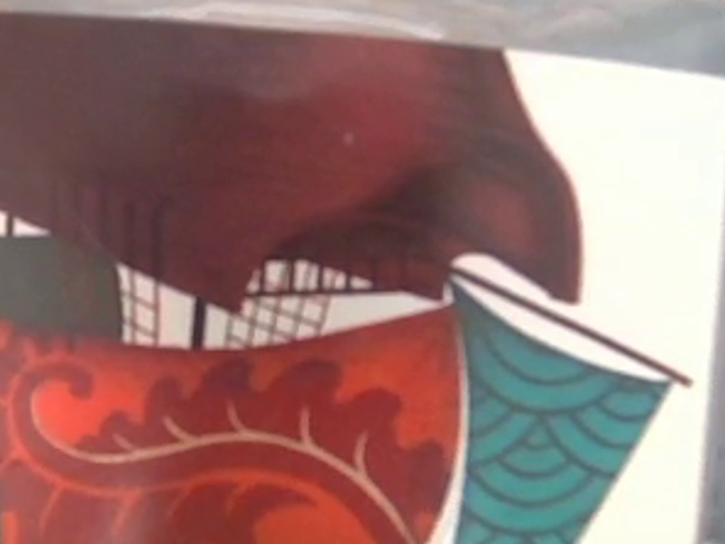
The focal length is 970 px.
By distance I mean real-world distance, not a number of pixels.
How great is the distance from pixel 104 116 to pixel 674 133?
34 mm

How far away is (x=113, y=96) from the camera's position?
2.17 inches

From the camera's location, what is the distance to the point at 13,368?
54 mm

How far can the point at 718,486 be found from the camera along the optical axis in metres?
0.396

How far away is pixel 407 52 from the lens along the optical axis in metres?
0.059

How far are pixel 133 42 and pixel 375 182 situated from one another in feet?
0.054

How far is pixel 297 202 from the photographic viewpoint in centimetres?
5.7

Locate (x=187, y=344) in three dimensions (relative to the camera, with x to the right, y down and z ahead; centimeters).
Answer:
(-1.0, 0.4, 5.6)

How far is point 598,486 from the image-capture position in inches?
2.37

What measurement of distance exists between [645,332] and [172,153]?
0.099ft

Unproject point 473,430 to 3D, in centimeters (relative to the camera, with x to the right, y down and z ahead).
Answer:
(0.6, 0.9, 5.9)

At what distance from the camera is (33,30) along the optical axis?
0.055m

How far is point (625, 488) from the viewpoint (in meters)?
0.061

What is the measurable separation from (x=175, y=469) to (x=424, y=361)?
1.6cm

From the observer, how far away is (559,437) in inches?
2.36

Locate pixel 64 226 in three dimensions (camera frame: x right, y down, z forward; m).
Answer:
(-0.017, -0.003, 0.055)

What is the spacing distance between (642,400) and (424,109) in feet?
0.071
